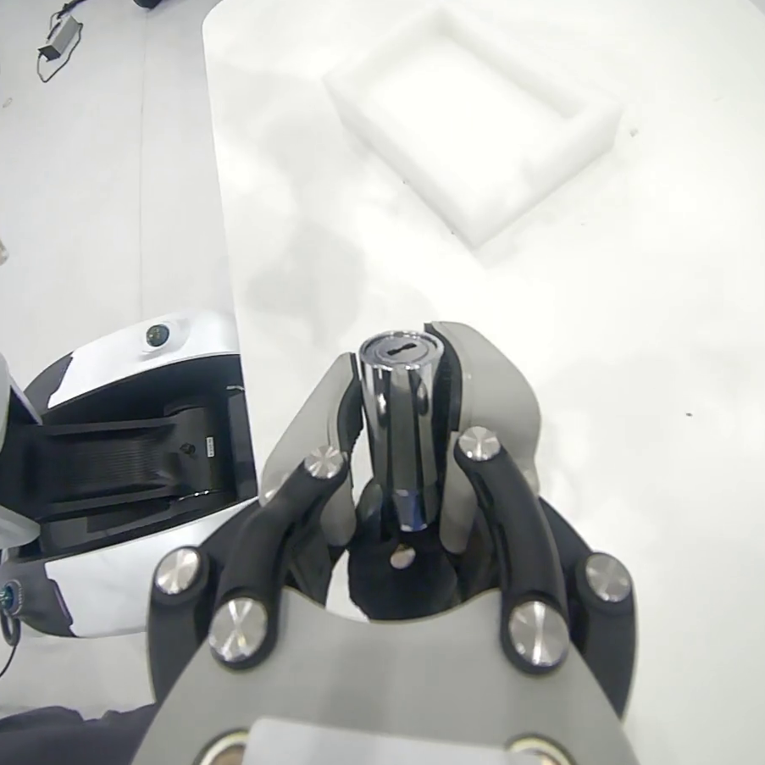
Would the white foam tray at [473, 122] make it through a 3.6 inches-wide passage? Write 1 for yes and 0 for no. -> 0
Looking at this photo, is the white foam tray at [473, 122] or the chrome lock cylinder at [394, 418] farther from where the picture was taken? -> The white foam tray.
